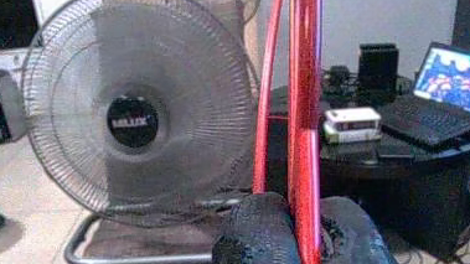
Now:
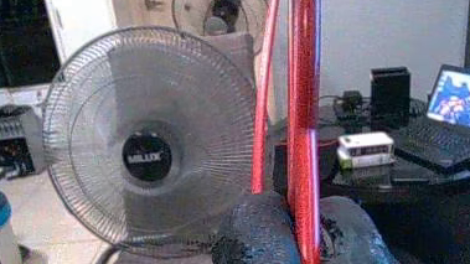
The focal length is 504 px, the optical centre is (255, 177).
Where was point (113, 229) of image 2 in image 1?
[95, 197]
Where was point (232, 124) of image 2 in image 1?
[222, 91]
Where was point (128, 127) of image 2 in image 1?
[112, 90]
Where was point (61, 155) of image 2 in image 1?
[42, 117]
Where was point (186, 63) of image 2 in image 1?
[176, 25]
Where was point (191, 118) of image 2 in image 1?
[180, 83]
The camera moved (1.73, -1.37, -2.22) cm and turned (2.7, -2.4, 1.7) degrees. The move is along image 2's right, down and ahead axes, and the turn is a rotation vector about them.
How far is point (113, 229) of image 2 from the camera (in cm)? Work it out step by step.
In image 1: (95, 197)
Lens distortion: small
With the camera's turn undone = (95, 197) rotated by (-2.7, 2.4, -1.7) degrees = (118, 225)
Shift in x = 118 - 113 = 5 px, too small to triangulate
Estimated depth: about 102.5 cm
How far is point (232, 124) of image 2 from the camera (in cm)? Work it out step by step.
In image 1: (222, 91)
Lens distortion: small
With the camera's turn undone = (222, 91) rotated by (-2.7, 2.4, -1.7) degrees = (241, 116)
Shift in x = 241 - 232 = 9 px, too small to triangulate
Estimated depth: about 93.5 cm
